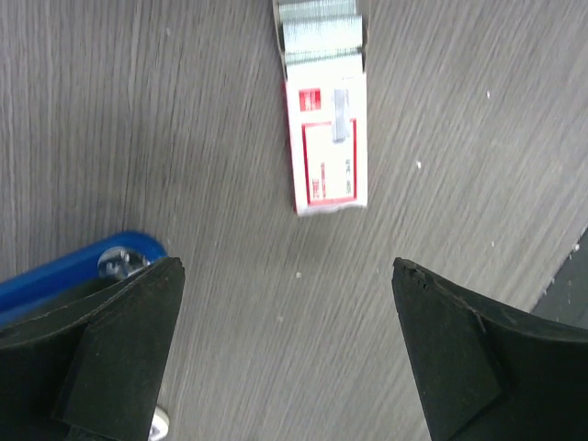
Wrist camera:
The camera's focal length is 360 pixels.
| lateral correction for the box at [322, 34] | Right |
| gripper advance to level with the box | 8.6 centimeters |
